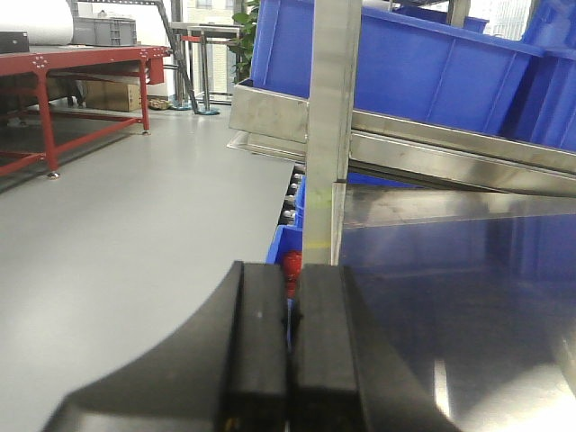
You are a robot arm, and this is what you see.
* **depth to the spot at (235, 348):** 8.4cm
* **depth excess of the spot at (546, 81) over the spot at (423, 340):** 36.3cm
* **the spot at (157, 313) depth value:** 159.4cm
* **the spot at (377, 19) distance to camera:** 71.1cm
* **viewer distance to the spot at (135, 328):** 150.7cm
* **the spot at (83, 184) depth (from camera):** 273.8cm
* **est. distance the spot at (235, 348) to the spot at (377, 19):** 71.9cm
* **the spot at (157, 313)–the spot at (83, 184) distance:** 145.7cm
